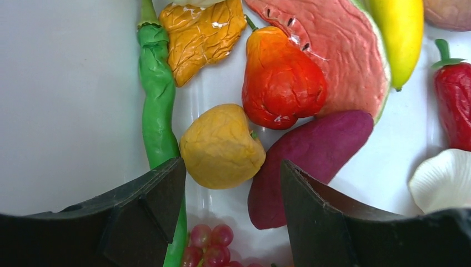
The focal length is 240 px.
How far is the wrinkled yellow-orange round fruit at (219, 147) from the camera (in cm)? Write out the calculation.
Physical size ~ 5.3 cm
Endpoints: (202, 114), (238, 184)
Apparent size = sqrt((238 - 202)**2 + (184 - 114)**2) = 79 px
Depth = focal length * physical size / apparent size = 240 * 5.3 / 79 = 16.1 cm
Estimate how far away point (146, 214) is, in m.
0.092
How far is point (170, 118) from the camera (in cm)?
17.2
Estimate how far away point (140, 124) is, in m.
0.175
